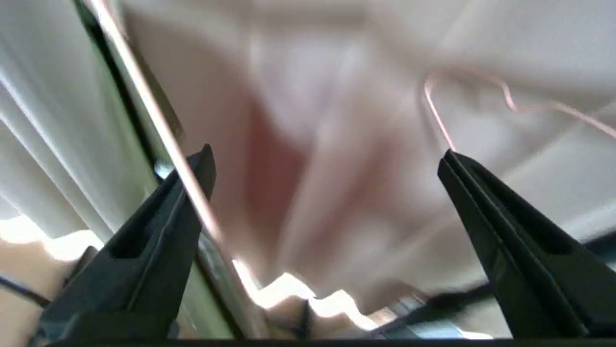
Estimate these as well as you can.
17 inches — is the spot at pixel (50, 279) closer than that to the camera? Reply YES or NO. NO.
Need depth of the spot at pixel (31, 308) from the camera. Round it. Roughly 33 inches.
From the camera, how far is the spot at pixel (33, 292)? Round it. Roughly 31 inches.
What's the z-distance of the spot at pixel (38, 279) from the camera? Round it. Roughly 35 inches.
The spot at pixel (31, 308) from the spot at pixel (38, 279), distance? Round it. Roughly 3 inches.
Work out how far the spot at pixel (19, 303) is from the camera's viewpoint. Round it. Roughly 33 inches.
How far is the spot at pixel (64, 267) from where the picture was taken? Round it. Roughly 36 inches.
